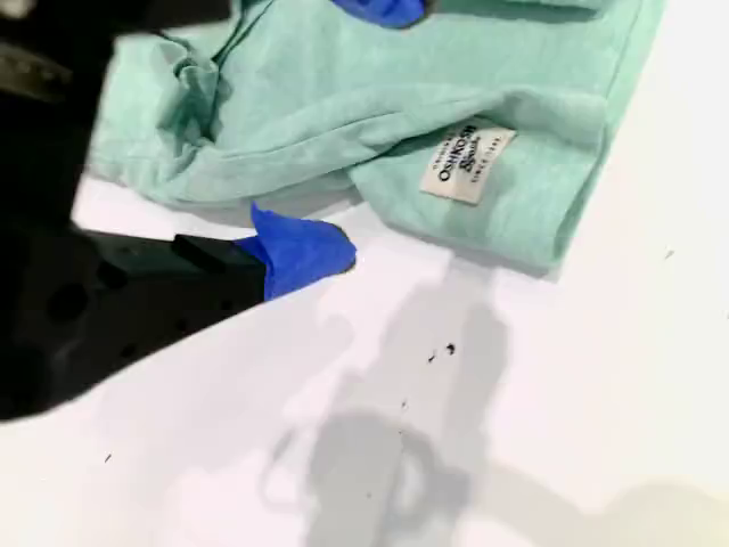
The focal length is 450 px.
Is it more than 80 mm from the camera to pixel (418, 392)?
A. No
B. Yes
B.
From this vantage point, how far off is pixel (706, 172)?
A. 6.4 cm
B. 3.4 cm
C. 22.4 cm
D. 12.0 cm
D.
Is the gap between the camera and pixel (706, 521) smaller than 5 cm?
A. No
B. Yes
A.
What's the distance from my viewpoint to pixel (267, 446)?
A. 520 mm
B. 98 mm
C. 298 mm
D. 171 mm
D.
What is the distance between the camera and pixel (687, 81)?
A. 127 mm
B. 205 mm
A.
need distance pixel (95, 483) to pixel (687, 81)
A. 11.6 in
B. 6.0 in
A.
